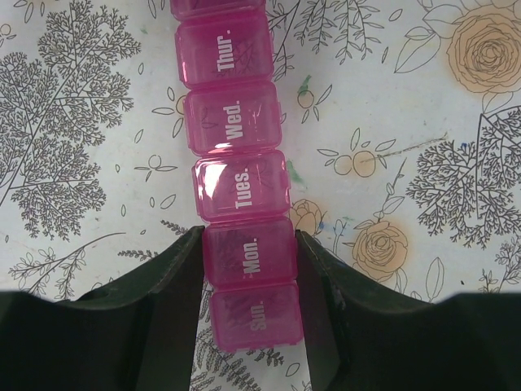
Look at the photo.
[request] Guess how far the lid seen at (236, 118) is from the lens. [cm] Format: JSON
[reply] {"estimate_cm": 13.3}
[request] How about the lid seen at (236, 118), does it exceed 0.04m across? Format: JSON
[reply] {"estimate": false}
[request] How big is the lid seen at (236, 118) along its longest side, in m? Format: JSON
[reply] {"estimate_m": 0.039}
